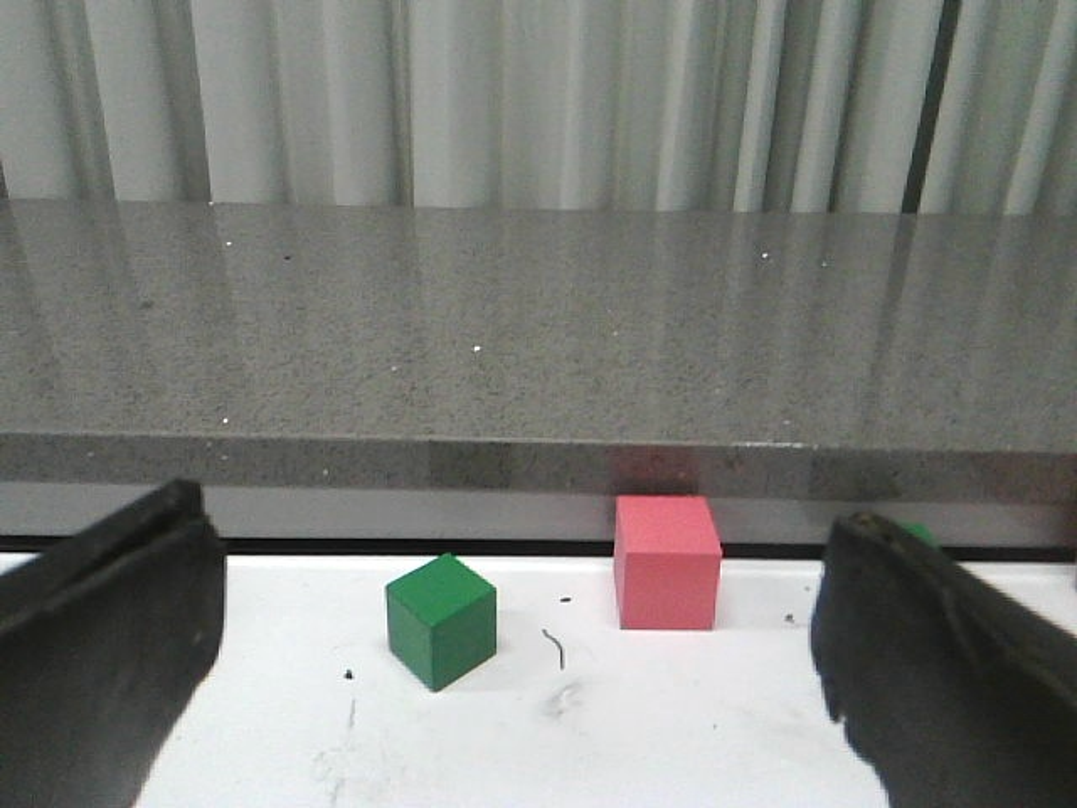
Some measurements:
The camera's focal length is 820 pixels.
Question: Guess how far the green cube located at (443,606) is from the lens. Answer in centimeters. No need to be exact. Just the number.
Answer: 47

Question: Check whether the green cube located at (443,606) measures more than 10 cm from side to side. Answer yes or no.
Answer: no

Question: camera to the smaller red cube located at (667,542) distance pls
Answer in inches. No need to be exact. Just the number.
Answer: 20

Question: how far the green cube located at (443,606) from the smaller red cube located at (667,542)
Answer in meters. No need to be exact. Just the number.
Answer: 0.14

